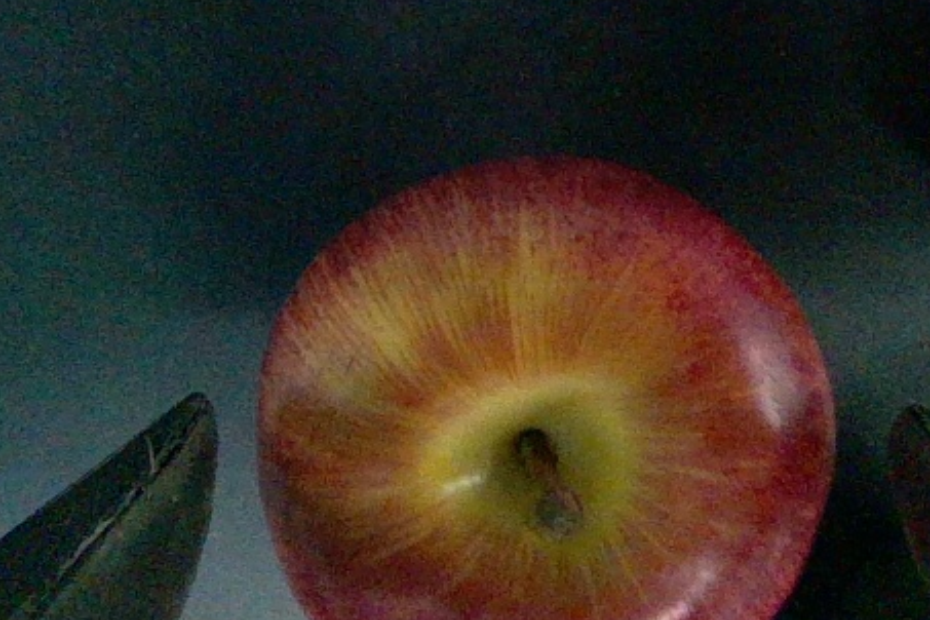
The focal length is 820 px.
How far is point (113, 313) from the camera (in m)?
0.155
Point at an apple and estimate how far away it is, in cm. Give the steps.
Pixel: (547, 440)
Endpoints: (261, 399), (829, 470)
Size in pixels = sqrt((829 - 261)^2 + (470 - 399)^2) = 572 px
Real size: about 6.8 cm
Distance from the camera = focal length * real size / size in pixels = 820 * 6.8 / 572 = 9.7 cm
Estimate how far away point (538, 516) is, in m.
0.093
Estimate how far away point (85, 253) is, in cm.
15.5
